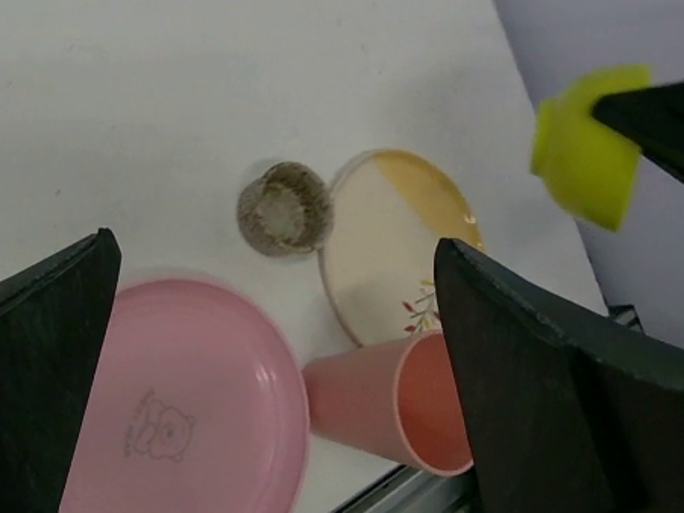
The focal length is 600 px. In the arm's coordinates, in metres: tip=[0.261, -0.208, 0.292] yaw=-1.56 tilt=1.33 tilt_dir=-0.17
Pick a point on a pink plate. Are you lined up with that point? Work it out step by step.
Pink plate: pixel (194, 437)
Going straight down, the gripper lands at: (29, 344)
Gap right in the picture ≈ 0.115 m
Gap up in the picture ≈ -0.052 m
Picture right, in the arm's axes = (cos(yaw), sin(yaw)) = (cos(-1.56), sin(-1.56)) = (0.011, -1.000)
Picture up, in the arm's axes = (-sin(yaw), cos(yaw)) = (1.000, 0.011)
Move = gap right × picture right + gap up × picture up = 0.115 × (0.011, -1.000) + (-0.052) × (1.000, 0.011) = (-0.051, -0.116) m
Goal = tip + move = (0.261, -0.208) + (-0.051, -0.116) = (0.210, -0.324) m
Distance to move = √((-0.051)² + (-0.116)²) = 0.127 m
Lined up (within 0.02 m)? 0.127 ≥ 0.02, so no
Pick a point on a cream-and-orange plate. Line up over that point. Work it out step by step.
Cream-and-orange plate: pixel (396, 204)
Going straight down, the gripper lands at: (29, 344)
Gap right in the picture ≈ 0.302 m
Gap up in the picture ≈ 0.152 m
Picture right, in the arm's axes = (cos(yaw), sin(yaw)) = (cos(-1.56), sin(-1.56)) = (0.011, -1.000)
Picture up, in the arm's axes = (-sin(yaw), cos(yaw)) = (1.000, 0.011)
Move = gap right × picture right + gap up × picture up = 0.302 × (0.011, -1.000) + 0.152 × (1.000, 0.011) = (0.155, -0.300) m
Goal = tip + move = (0.261, -0.208) + (0.155, -0.300) = (0.416, -0.508) m
Distance to move = √(0.155² + (-0.300)²) = 0.338 m
Already lined up (within 0.02 m)? 0.338 ≥ 0.02, so no
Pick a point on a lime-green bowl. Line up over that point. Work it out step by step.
Lime-green bowl: pixel (584, 161)
Going straight down, the gripper lands at: (29, 344)
Gap right in the picture ≈ 0.262 m
Gap up in the picture ≈ 0.111 m
Picture right, in the arm's axes = (cos(yaw), sin(yaw)) = (cos(-1.56), sin(-1.56)) = (0.011, -1.000)
Picture up, in the arm's axes = (-sin(yaw), cos(yaw)) = (1.000, 0.011)
Move = gap right × picture right + gap up × picture up = 0.262 × (0.011, -1.000) + 0.111 × (1.000, 0.011) = (0.114, -0.261) m
Goal = tip + move = (0.261, -0.208) + (0.114, -0.261) = (0.375, -0.469) m
Distance to move = √(0.114² + (-0.261)²) = 0.285 m
Already lined up (within 0.02 m)? 0.285 ≥ 0.02, so no
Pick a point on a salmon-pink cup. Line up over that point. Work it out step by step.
Salmon-pink cup: pixel (382, 399)
Going straight down, the gripper lands at: (29, 344)
Gap right in the picture ≈ 0.184 m
Gap up in the picture ≈ -0.028 m
Picture right, in the arm's axes = (cos(yaw), sin(yaw)) = (cos(-1.56), sin(-1.56)) = (0.011, -1.000)
Picture up, in the arm's axes = (-sin(yaw), cos(yaw)) = (1.000, 0.011)
Move = gap right × picture right + gap up × picture up = 0.184 × (0.011, -1.000) + (-0.028) × (1.000, 0.011) = (-0.026, -0.184) m
Goal = tip + move = (0.261, -0.208) + (-0.026, -0.184) = (0.235, -0.392) m
Distance to move = √((-0.026)² + (-0.184)²) = 0.186 m
Already lined up (within 0.02 m)? 0.186 ≥ 0.02, so no
